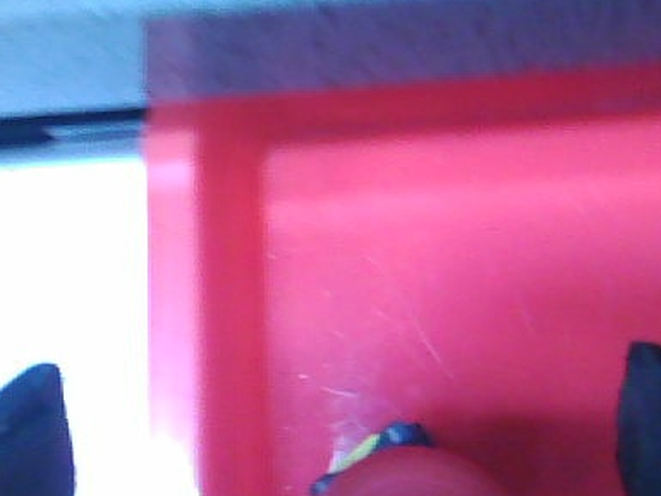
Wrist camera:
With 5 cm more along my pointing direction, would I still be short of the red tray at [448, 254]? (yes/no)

yes

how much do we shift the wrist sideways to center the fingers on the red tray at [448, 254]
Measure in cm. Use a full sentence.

Lining my fingers up with the red tray at [448, 254] takes a sideways move of 2.5 cm right.

